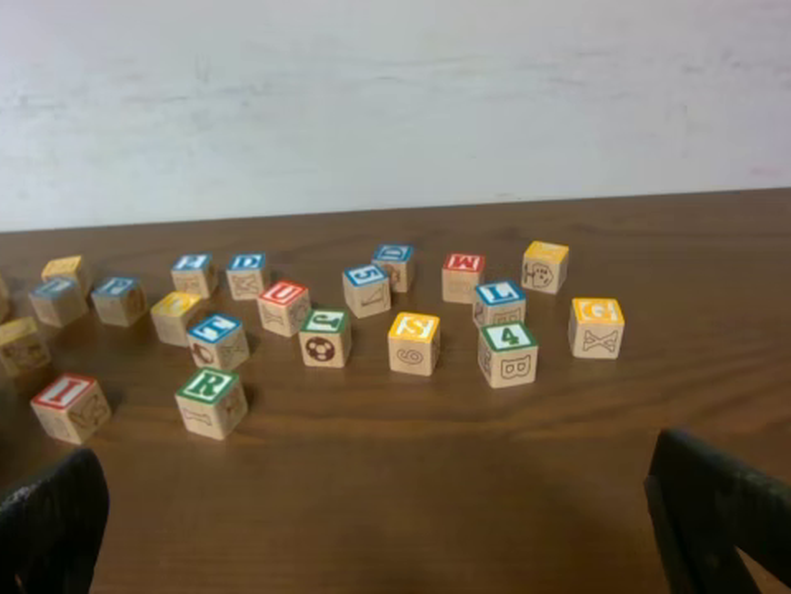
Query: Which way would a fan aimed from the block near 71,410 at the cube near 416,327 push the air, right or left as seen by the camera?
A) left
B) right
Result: B)
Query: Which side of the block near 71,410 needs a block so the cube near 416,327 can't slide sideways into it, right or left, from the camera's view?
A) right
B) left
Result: A)
